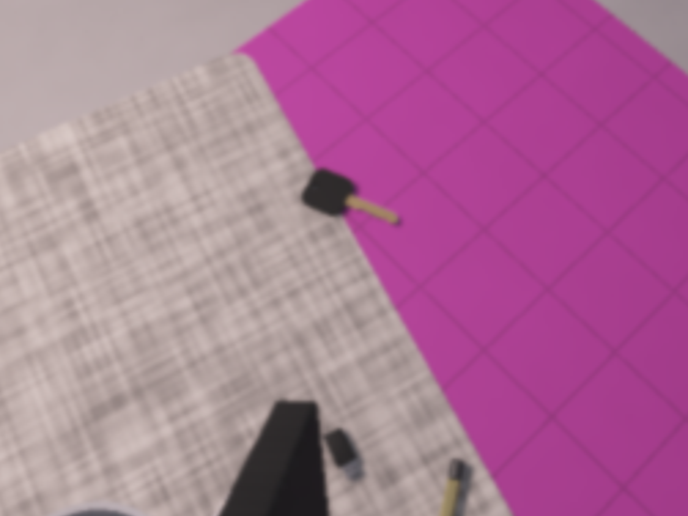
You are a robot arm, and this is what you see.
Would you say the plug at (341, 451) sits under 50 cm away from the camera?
yes
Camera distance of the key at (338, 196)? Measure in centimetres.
Depth: 43.9 cm.
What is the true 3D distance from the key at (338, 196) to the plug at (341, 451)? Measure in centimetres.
It comes to 14.7 cm.
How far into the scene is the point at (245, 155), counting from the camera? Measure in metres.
0.461 m.
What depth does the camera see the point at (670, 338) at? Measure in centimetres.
Looks like 38.5 cm.
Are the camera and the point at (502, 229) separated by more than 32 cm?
yes
